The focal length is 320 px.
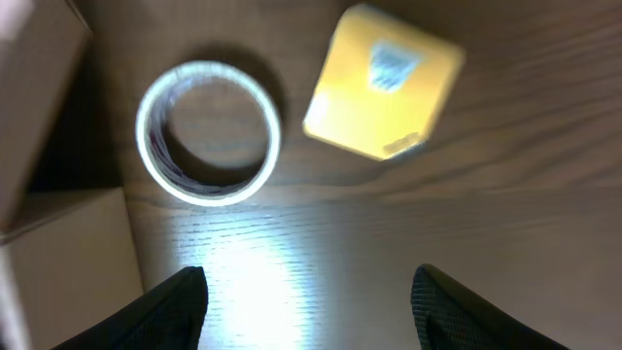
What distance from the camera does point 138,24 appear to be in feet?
0.676

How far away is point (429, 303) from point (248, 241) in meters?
0.177

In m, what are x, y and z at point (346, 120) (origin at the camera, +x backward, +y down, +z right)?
(-0.205, -0.035, 0.025)

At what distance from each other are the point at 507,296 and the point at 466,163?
12.0 centimetres

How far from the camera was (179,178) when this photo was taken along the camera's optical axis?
217mm

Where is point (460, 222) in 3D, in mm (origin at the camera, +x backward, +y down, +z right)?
(-241, 37, 117)

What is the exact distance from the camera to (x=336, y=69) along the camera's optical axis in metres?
0.198

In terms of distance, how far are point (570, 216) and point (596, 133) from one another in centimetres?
6.4

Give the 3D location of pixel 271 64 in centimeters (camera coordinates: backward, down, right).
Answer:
(-21.3, -7.4, -2.5)

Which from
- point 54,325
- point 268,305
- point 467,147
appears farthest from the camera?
point 268,305

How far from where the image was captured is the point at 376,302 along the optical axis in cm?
25.5

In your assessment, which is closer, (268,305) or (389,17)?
(389,17)

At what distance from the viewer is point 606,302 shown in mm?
259

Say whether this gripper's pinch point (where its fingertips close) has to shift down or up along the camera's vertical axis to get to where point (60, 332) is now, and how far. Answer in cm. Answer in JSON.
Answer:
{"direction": "down", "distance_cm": 5.0}

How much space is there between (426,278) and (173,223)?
203 mm

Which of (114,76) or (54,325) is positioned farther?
(114,76)

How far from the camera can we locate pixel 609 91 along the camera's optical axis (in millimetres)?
221

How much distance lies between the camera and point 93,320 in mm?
193

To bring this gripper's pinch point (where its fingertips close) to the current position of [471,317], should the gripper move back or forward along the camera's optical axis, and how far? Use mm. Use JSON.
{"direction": "back", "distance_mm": 33}

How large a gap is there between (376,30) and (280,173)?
114mm

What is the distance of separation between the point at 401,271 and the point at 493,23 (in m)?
0.190

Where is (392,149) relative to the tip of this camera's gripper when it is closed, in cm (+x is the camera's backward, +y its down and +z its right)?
(-11.5, -5.1, 5.6)

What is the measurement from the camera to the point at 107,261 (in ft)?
0.681

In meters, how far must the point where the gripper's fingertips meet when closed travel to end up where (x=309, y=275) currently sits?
0.161

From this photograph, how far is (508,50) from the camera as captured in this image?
214mm

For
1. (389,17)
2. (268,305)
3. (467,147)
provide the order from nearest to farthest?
(389,17), (467,147), (268,305)
